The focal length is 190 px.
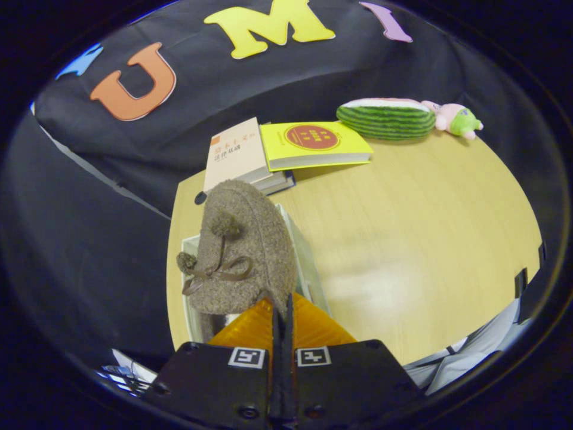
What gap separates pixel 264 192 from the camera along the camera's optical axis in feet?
1.571

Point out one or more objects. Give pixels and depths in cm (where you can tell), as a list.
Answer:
- pale storage box (308, 263)
- small bow (218, 272)
- wooden table (418, 239): 31.9 cm
- yellow book (314, 143): 42.7 cm
- watermelon-slice plush toy (385, 118): 38.4 cm
- fuzzy brown shoe (245, 251)

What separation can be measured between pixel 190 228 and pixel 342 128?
1.859ft

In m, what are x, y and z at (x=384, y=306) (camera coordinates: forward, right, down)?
(0.272, 0.177, 0.186)

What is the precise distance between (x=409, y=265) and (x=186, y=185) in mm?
764

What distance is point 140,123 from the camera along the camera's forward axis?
0.482 m

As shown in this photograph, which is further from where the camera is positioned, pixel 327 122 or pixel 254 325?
pixel 327 122

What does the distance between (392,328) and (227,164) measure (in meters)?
0.532

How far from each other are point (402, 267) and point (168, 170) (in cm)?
90.1

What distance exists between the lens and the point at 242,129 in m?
0.512

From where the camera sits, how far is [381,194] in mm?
402

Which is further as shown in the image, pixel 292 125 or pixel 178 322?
pixel 292 125

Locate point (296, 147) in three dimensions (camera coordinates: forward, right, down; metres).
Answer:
(0.413, 0.025, -0.177)

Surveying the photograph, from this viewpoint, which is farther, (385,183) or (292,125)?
(292,125)

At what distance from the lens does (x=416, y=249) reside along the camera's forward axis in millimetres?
310

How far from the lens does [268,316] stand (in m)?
0.108

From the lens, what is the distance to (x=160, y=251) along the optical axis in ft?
2.644

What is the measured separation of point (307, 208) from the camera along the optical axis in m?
0.443
